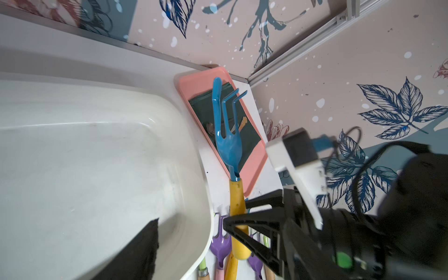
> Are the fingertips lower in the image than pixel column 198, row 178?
Yep.
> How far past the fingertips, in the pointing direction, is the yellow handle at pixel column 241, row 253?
About 5.7 cm.
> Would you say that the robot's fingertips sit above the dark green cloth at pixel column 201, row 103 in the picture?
Nope.
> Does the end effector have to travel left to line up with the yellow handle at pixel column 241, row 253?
Nope.
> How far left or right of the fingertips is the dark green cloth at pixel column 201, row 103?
Left: 5.7 cm.
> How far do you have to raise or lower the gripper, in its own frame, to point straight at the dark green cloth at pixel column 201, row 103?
Down: 3.7 cm.
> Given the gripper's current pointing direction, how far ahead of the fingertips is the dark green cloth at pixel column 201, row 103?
About 38.5 cm.
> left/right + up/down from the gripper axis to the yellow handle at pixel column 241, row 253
Right: 2.7 cm; down: 13.3 cm.
